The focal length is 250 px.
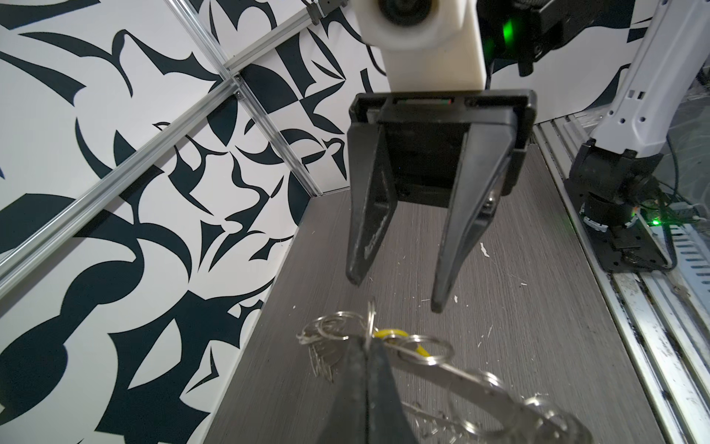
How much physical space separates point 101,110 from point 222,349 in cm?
52.2

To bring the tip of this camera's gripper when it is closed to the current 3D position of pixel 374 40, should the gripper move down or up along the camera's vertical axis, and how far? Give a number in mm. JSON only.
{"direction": "up", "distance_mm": 117}

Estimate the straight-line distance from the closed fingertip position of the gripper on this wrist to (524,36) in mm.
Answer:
214

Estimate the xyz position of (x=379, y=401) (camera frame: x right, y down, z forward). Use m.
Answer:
(0.004, 0.046, 0.064)

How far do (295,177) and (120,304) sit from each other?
576 millimetres

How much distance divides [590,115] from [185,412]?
1.09 m

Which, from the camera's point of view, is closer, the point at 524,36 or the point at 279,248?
the point at 524,36

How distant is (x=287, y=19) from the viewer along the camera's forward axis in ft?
1.94

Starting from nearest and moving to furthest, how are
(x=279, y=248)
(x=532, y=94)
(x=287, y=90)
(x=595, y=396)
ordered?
1. (x=532, y=94)
2. (x=595, y=396)
3. (x=287, y=90)
4. (x=279, y=248)

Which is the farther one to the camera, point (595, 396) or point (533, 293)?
point (533, 293)

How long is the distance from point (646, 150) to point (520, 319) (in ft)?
0.88

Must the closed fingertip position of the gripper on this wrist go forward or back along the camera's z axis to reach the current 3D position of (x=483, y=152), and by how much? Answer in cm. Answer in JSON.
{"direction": "forward", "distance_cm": 1.8}

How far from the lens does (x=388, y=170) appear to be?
0.15 m

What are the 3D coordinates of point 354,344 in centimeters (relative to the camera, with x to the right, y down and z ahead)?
(-0.3, 4.3, 8.7)

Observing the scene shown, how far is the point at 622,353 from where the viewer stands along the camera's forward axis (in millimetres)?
321

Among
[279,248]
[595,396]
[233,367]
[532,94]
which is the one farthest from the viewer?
[279,248]

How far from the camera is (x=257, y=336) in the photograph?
0.61 m

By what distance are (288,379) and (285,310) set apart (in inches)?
6.21

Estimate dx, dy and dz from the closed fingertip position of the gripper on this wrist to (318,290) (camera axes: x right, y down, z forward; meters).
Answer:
(-0.112, 0.131, 0.526)

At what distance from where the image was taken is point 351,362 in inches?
3.07

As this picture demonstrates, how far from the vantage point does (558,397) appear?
12.65 inches

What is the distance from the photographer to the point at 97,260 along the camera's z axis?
0.43m

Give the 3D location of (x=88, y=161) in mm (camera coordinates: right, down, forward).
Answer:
(-489, -83, 437)

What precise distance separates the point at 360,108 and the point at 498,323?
1.324 feet

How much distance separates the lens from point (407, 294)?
1.659 feet

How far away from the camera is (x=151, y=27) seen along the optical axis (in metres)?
0.56

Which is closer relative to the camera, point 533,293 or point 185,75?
point 533,293
